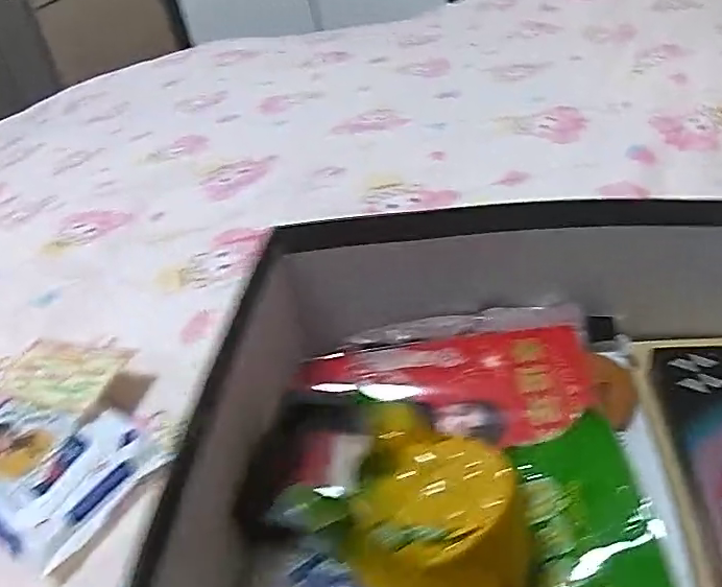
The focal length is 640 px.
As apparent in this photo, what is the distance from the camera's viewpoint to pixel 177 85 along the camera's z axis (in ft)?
3.415

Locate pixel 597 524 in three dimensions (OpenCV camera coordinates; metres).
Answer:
(0.085, 0.078, 0.207)

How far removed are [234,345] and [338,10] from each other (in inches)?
71.83

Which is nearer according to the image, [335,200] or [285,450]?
[285,450]

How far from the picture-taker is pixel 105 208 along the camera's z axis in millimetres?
651

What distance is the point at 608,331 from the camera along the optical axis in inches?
12.62

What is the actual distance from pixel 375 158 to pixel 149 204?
22.8cm

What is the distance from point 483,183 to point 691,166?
0.601ft

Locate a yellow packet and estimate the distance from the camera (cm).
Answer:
[448, 515], 18.1 cm

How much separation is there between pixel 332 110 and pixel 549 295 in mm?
516

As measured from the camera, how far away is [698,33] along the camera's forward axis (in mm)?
718

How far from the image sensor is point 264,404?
0.280 metres

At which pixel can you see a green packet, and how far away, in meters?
(603, 520), 0.207 meters

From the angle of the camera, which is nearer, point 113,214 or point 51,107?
point 113,214

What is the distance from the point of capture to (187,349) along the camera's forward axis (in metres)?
0.413

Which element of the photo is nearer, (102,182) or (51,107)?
(102,182)

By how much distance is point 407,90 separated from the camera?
2.612ft

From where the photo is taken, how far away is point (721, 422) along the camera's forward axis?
25.1 centimetres

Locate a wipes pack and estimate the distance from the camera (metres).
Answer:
(49, 467), 0.325 metres

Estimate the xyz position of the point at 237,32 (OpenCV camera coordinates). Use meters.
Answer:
(-0.370, -0.839, 1.887)
